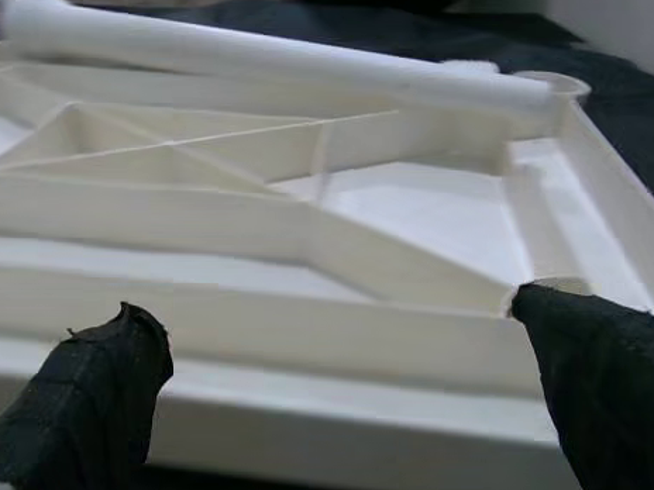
Tell me the distance between the spot at pixel (x=651, y=396) and the spot at pixel (x=119, y=385). [inches] Number only.

2.7

distance camera the spot at pixel (x=119, y=385)
[inches] Number only.

3.1

Distance from the spot at pixel (x=130, y=441) to the spot at pixel (x=16, y=468) in inches? Number only.

1.0

Let me know the depth of the spot at pixel (x=651, y=396). [inches] Number only.

2.7

